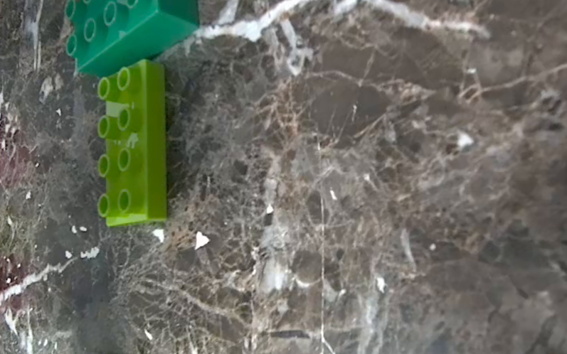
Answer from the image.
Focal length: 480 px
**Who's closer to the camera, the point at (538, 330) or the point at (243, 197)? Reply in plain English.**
The point at (538, 330).

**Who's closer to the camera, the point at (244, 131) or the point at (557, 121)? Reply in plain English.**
The point at (557, 121).

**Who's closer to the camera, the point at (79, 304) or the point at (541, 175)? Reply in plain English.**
The point at (541, 175).

